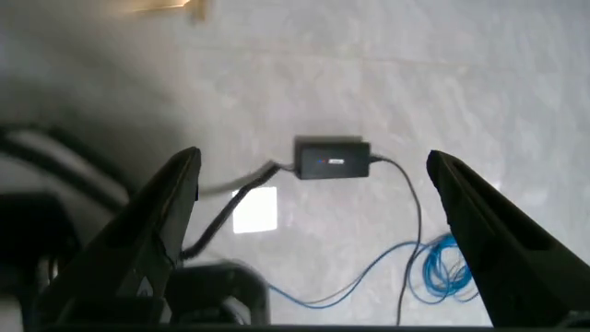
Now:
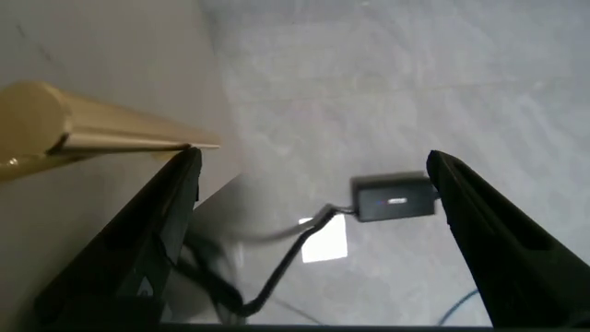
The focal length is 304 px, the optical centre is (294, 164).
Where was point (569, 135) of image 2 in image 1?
[479, 117]
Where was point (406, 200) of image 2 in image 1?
[344, 161]
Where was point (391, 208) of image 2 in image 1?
[330, 168]
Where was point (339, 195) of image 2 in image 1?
[282, 152]
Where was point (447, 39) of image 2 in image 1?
[394, 14]
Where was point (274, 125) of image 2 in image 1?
[221, 74]
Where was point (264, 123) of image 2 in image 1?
[211, 70]
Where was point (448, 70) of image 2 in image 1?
[392, 44]
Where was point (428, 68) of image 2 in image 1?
[375, 39]
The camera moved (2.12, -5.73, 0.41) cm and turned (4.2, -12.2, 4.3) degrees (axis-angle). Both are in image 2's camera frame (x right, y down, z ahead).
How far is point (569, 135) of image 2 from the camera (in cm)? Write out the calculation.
Match in image 1: (479, 117)
Lens distortion: small
Without the rotation = (479, 117) rotated by (-4.2, 12.2, -4.3) degrees = (575, 115)
Parallax in y = 115 - 135 = -20 px
Pixels from centre = 115 - 164 = -49 px
Depth = (focal length * move down - pixels from centre * move ahead) / parallax = (304 * (-5.73) - (-49) * 0.41) / (-20) = (-1741.92 - (-20.09)) / (-20) = -1721.83 / (-20) = 86.1 cm
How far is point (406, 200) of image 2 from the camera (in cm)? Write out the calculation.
Match in image 1: (344, 161)
Lens distortion: small
Without the rotation = (344, 161) rotated by (-4.2, 12.2, -4.3) degrees = (415, 177)
Parallax in y = 177 - 200 = -23 px
Pixels from centre = 177 - 164 = 13 px
Depth = (focal length * move down - pixels from centre * move ahead) / parallax = (304 * (-5.73) - 13 * 0.41) / (-23) = (-1741.92 - 5.33) / (-23) = -1747.25 / (-23) = 76.0 cm
